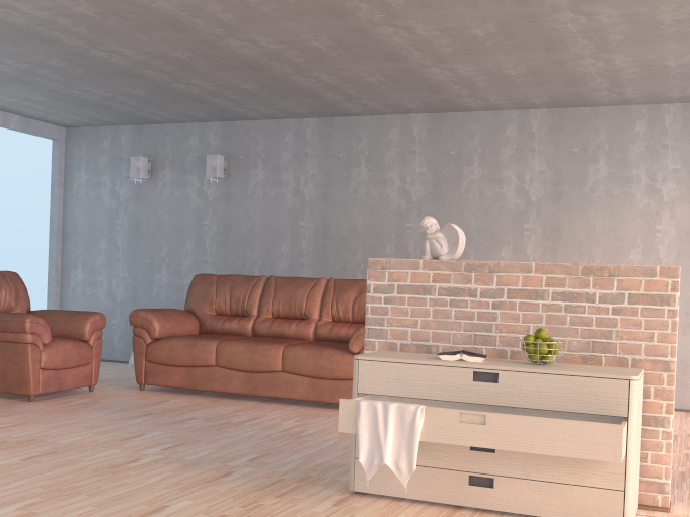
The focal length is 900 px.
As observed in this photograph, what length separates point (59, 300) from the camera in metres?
9.52

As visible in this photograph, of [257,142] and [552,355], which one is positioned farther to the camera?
[257,142]

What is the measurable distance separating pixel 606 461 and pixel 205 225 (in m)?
6.00

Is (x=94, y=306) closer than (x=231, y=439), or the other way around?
(x=231, y=439)

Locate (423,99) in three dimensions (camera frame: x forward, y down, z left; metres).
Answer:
(7.54, -1.31, -0.64)

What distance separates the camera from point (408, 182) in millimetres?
8179

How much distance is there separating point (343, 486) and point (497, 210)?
4.28 meters

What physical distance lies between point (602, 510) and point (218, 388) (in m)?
3.84

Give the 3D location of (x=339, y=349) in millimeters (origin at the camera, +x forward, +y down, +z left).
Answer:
(6544, 667, 38)

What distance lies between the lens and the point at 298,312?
7375mm

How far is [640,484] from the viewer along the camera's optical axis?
392 centimetres

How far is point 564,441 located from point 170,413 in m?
3.30

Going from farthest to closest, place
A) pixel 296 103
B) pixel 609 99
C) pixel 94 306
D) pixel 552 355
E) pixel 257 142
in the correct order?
pixel 94 306 → pixel 257 142 → pixel 296 103 → pixel 609 99 → pixel 552 355

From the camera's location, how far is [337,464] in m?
4.54

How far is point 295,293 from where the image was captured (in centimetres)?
742

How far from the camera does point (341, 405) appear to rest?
372cm

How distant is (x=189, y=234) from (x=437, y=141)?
2.65 m

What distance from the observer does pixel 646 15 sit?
510cm

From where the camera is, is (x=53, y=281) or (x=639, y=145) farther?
(x=53, y=281)

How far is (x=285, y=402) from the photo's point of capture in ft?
22.3

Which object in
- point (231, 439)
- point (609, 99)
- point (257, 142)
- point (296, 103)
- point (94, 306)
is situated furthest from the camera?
point (94, 306)

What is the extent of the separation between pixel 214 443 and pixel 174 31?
8.50 ft

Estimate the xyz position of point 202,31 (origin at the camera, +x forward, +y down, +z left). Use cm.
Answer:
(567, -142, 90)
